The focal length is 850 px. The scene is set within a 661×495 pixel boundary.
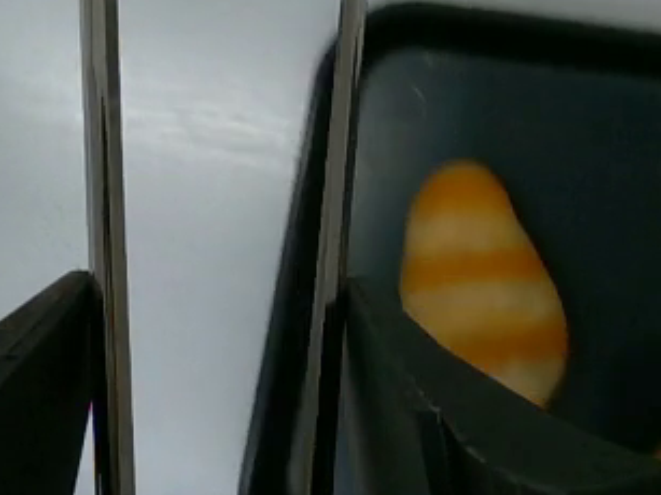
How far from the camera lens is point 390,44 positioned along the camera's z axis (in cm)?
34.8

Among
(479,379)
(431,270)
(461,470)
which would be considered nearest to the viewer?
(461,470)

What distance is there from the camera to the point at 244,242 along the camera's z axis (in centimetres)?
36.7

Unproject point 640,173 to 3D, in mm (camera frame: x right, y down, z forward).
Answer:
(121, -30, 342)

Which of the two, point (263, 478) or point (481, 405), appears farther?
point (263, 478)

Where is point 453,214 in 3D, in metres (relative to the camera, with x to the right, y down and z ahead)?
(0.046, -0.013, 0.324)

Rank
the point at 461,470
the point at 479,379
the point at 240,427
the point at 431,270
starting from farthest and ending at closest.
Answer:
the point at 240,427 > the point at 431,270 > the point at 479,379 > the point at 461,470

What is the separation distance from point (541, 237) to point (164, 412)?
7.01 inches

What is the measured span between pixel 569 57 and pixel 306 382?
6.66 inches

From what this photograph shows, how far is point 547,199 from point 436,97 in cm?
6.0

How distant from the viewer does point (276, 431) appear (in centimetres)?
36.0

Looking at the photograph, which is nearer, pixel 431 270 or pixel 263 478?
pixel 431 270

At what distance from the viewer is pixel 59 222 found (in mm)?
378

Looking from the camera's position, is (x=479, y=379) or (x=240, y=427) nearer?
(x=479, y=379)

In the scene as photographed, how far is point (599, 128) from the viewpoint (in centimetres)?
34.2

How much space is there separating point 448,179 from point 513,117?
41mm

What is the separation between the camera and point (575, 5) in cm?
34.2

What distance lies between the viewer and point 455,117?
349mm

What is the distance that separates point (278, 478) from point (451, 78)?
0.597ft

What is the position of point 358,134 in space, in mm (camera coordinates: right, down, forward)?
(11, -48, 354)

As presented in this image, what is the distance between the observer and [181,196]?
14.55 inches

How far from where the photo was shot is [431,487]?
2.98 inches

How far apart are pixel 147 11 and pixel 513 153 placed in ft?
0.558
